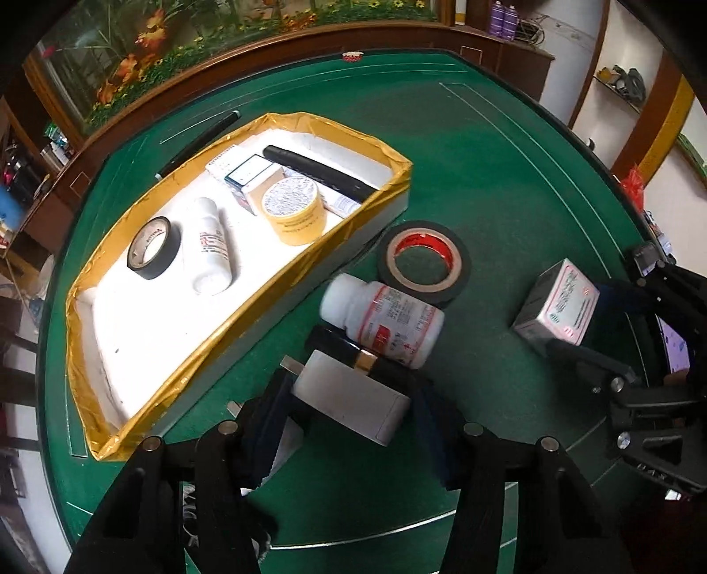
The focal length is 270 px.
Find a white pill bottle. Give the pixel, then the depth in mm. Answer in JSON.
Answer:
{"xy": [382, 324], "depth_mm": 131}

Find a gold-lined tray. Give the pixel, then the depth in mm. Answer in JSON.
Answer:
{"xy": [389, 152], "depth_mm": 160}

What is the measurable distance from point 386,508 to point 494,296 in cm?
15.2

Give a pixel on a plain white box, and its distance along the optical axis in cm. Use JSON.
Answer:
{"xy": [348, 402], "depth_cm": 10.7}

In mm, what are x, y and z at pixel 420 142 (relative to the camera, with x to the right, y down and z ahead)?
(73, -165, 234)

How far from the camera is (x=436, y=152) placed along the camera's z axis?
0.226m

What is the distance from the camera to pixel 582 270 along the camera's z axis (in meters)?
0.166

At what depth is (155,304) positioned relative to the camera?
186 mm

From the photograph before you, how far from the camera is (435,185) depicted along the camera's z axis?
208 millimetres

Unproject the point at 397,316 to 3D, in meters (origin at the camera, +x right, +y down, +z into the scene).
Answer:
(0.023, 0.006, 0.130)

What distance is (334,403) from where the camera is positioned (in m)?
0.108

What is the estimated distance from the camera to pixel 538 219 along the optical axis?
18.8 centimetres

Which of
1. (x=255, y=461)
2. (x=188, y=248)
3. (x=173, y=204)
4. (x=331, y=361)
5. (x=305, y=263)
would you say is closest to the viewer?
(x=255, y=461)

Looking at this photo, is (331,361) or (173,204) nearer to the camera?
(331,361)

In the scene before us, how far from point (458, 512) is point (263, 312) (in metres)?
0.128

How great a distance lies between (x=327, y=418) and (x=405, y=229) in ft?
0.424

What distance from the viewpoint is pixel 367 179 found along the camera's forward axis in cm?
19.2

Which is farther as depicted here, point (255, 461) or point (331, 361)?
point (331, 361)

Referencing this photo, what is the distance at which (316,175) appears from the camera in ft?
0.657

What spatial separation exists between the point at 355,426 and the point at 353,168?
0.596 ft
